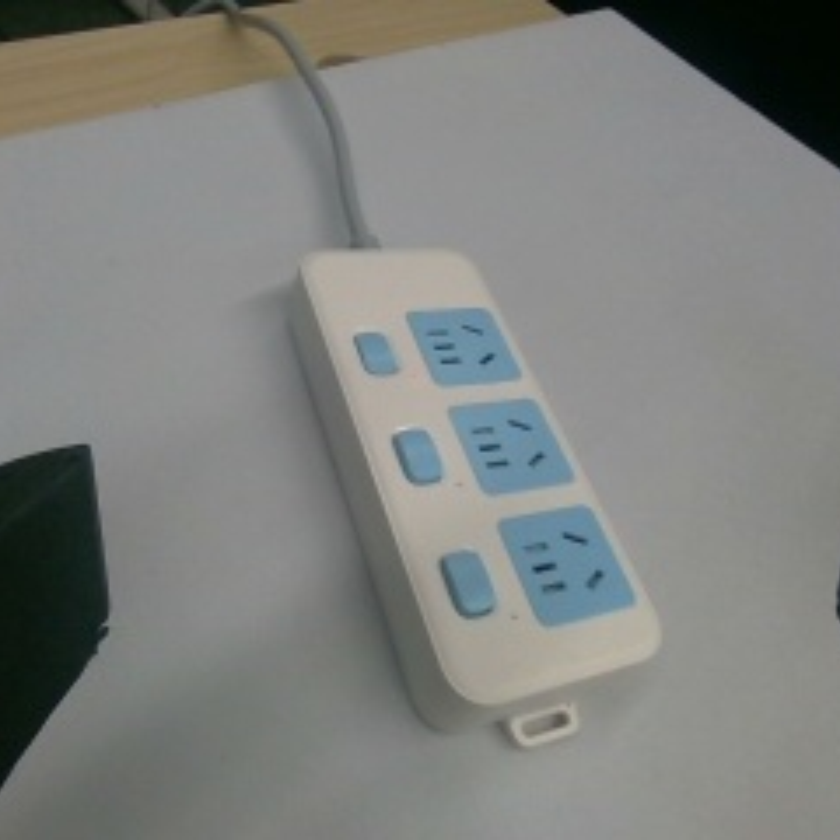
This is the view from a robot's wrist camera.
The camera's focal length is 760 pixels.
1. Looking at this image, is the power strip too wide for a gripper whose fingers open to 0.03 m?
Yes.
2. What displacement of the power strip at x=519, y=610, in camera-frame left/right, up/down and forward/back, would make it coincide with the small blue switch at x=467, y=579?
0.014 m to the left, 0.009 m up and 0.001 m back.
